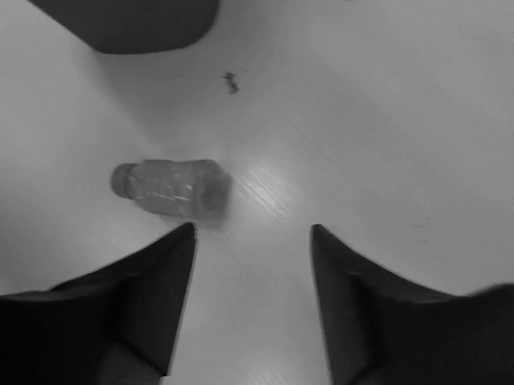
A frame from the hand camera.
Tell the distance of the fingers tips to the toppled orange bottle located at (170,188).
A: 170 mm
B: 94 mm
A
